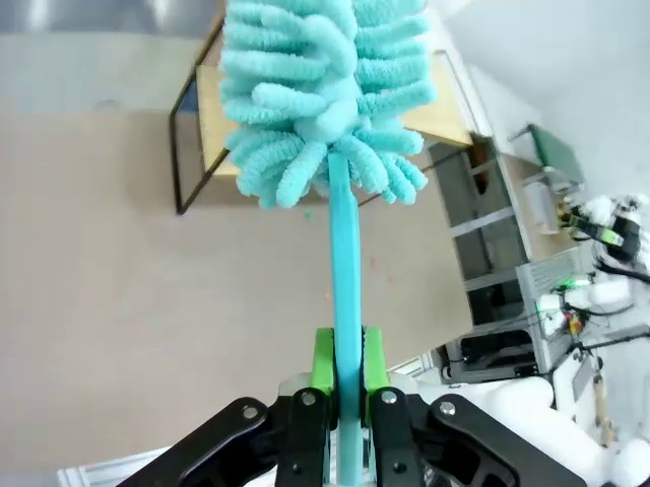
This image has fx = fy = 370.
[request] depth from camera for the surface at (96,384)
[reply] Depth: 460 millimetres.
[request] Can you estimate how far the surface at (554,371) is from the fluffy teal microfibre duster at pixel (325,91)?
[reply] Around 2051 millimetres, point to point.
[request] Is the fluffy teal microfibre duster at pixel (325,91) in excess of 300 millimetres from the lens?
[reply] No
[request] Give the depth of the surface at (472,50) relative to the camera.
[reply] About 2186 millimetres.
